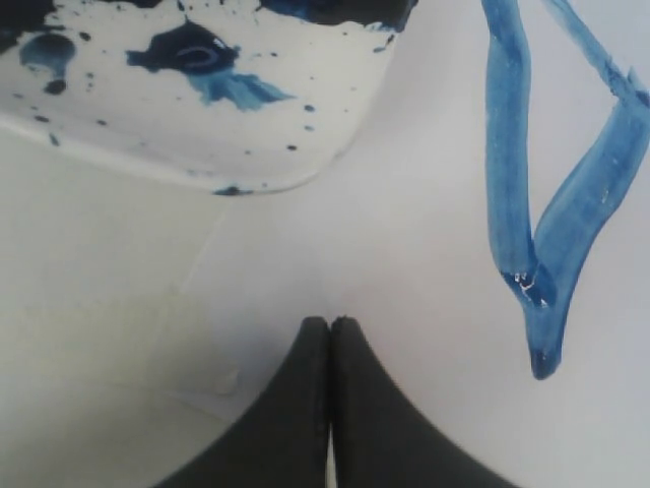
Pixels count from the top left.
How far into the scene is the spot at pixel (348, 92), counting from the camera? Roughly is fine. Reply in plain English. Answer: Close to 12 cm.
Report the depth value at the spot at pixel (21, 37). Roughly is fine. Reply in plain English. Answer: I'd estimate 10 cm.
Which of these two is further from the camera: the spot at pixel (86, 331), the spot at pixel (510, 61)? Reply in plain English. Answer: the spot at pixel (510, 61)
